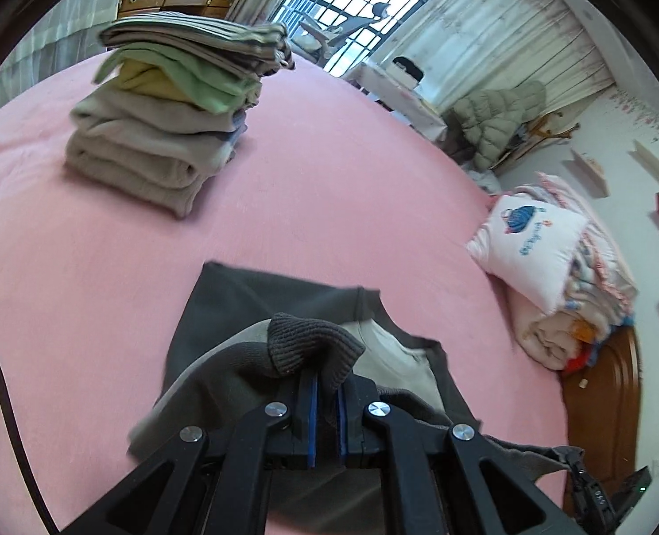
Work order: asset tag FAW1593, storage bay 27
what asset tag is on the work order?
The asset tag is FAW1593.
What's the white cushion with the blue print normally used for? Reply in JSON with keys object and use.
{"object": "white cushion", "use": "resting or supporting the head or body"}
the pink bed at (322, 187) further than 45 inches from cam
no
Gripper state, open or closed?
The jaws look nearly closed, with a bunch of dark grey fabric at the tips.
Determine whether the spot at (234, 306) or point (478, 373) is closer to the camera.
spot at (234, 306)
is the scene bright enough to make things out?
Yes, the room is well lit, with daylight coming through the window at the back.
